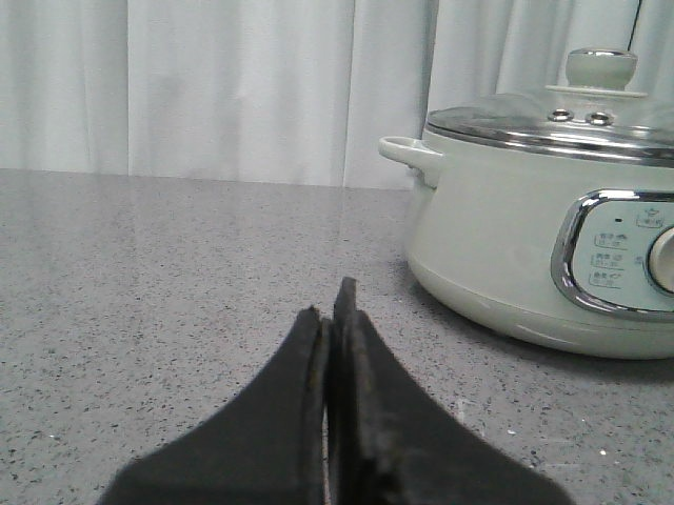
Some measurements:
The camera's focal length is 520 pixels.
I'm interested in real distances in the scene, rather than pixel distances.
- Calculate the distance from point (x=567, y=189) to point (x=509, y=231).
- 1.6 inches
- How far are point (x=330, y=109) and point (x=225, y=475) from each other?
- 28.4 inches
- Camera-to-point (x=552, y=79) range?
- 30.5 inches
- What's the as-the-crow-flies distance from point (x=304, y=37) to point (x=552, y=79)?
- 14.6 inches
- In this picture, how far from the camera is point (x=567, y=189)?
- 11.5 inches
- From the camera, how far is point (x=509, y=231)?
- 12.4 inches
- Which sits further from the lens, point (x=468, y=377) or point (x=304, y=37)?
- point (x=304, y=37)
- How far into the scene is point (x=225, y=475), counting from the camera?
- 2.2 inches
